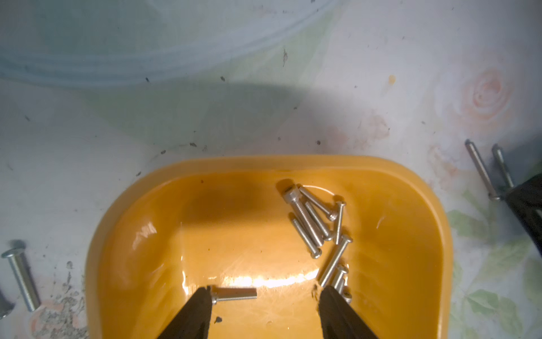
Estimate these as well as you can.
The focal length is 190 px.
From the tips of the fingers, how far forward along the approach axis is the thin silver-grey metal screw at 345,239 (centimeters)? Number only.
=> 5.1
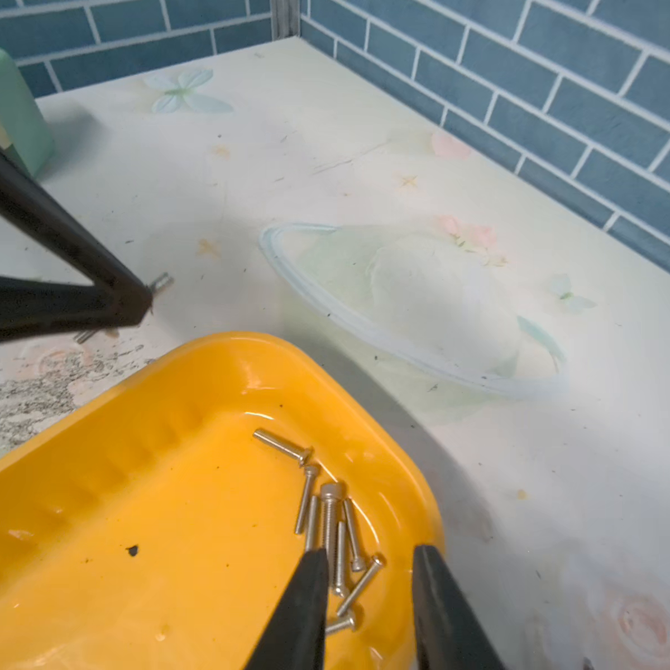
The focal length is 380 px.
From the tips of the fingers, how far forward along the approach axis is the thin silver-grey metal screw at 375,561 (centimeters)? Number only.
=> 7.3
